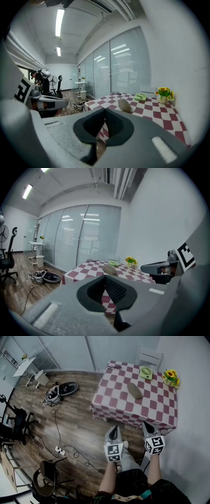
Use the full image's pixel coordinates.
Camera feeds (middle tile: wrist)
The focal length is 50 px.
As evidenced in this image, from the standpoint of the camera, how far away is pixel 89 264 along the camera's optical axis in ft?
1.970

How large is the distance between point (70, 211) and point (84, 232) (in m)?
1.108

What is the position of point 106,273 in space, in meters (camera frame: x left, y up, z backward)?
(-0.016, -0.199, -0.436)

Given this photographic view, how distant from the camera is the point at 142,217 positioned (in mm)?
661

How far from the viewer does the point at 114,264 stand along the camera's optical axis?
0.678 metres

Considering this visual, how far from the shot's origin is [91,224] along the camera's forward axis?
4.222ft

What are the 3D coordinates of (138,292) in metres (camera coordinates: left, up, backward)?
(-0.040, -0.049, -0.042)

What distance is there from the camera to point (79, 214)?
1.274 meters

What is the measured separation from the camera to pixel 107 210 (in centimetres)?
125.0

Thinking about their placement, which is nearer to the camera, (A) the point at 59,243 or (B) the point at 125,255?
(B) the point at 125,255

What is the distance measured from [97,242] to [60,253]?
133.4cm

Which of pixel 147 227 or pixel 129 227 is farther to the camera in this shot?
pixel 129 227

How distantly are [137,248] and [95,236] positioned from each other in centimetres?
104.3

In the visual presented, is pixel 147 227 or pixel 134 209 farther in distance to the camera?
pixel 134 209

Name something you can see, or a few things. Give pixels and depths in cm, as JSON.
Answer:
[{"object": "case", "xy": [110, 269], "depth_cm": 41.9}]

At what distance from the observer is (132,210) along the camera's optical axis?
1017 mm

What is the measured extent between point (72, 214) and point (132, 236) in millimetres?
1989

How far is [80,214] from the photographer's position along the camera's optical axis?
1273 mm
